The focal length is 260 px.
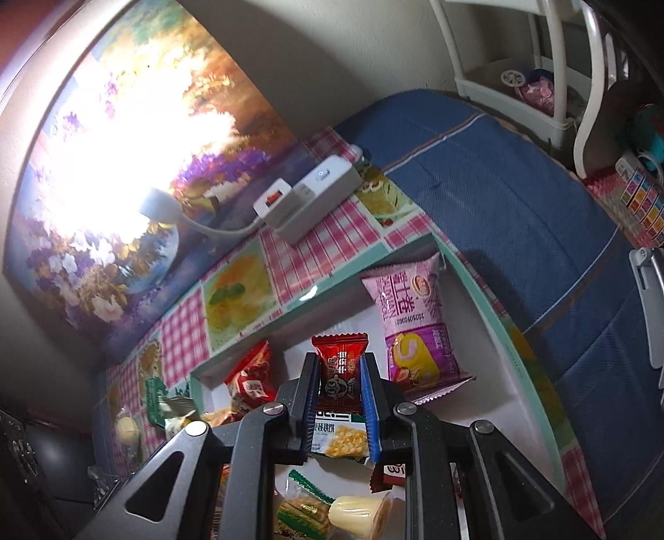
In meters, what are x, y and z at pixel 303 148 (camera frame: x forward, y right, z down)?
(0.275, -0.040, -0.177)

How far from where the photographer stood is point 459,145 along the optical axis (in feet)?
0.79

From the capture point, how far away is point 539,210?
0.17m

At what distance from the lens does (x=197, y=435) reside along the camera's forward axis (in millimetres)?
61

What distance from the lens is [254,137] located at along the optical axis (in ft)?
0.82

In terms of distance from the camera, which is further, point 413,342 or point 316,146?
point 316,146

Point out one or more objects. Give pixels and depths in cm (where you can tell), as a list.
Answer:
- blue cloth (498, 183): 20.2 cm
- white rack (535, 79)

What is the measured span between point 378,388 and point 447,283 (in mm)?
136

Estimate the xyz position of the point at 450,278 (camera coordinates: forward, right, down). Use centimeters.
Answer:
(19.4, 9.3, -1.2)

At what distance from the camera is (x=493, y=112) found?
0.27 metres

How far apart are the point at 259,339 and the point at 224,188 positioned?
7.65 inches

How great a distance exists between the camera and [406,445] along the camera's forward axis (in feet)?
0.21

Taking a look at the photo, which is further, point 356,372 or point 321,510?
point 321,510

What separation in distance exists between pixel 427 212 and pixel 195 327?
327 millimetres

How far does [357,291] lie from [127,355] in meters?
0.54

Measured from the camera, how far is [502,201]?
19.4cm

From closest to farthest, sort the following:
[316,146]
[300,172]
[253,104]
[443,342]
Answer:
[443,342] < [253,104] < [300,172] < [316,146]

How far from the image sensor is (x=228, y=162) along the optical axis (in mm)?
262
